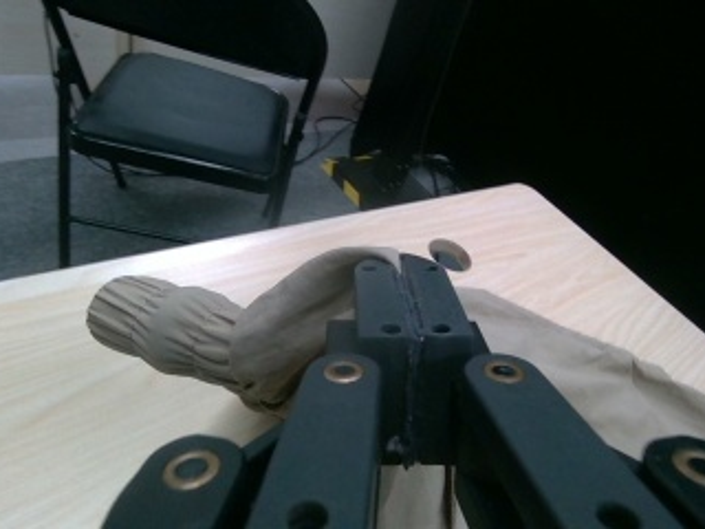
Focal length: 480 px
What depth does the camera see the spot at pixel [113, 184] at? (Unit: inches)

53.8 in, roughly.

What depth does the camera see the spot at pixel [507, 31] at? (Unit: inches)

60.4 in, roughly.

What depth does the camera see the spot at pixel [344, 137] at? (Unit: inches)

80.3 in, roughly.

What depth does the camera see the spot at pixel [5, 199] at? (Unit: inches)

47.3 in, roughly.

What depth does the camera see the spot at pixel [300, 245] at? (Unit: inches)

17.7 in, roughly.

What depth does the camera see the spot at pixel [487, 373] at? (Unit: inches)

2.8 in, roughly.

